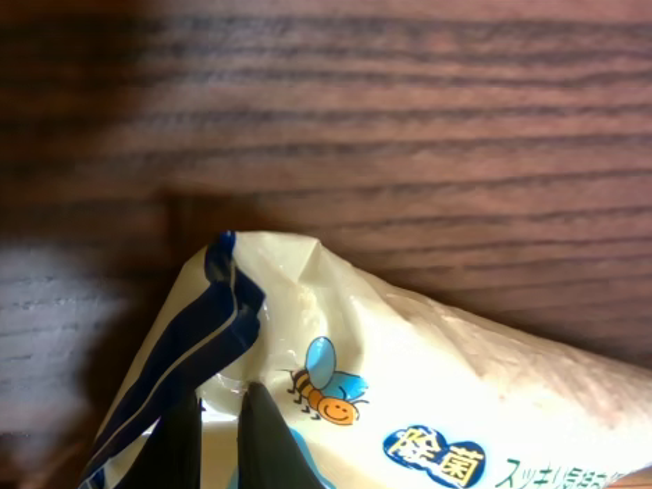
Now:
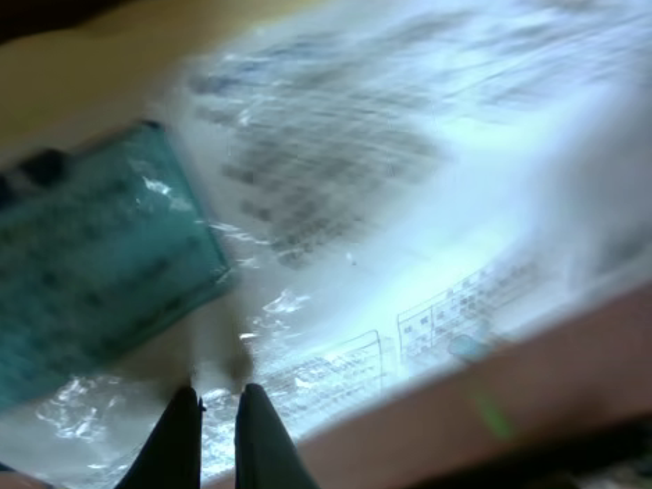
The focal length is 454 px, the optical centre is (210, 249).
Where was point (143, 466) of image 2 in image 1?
on the gripper
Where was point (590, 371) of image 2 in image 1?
out of view
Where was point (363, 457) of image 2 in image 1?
out of view
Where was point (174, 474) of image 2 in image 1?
on the gripper
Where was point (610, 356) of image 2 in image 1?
out of view
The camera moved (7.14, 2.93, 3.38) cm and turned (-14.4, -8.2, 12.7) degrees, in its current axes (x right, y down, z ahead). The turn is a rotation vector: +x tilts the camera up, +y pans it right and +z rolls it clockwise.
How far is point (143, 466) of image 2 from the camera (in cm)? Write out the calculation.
Match in image 1: it moves with the camera, so can't triangulate
Depth ≈ 6.2 cm
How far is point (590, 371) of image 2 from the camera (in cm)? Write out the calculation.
Match in image 1: out of view, so can't triangulate
Depth ≈ 29.2 cm
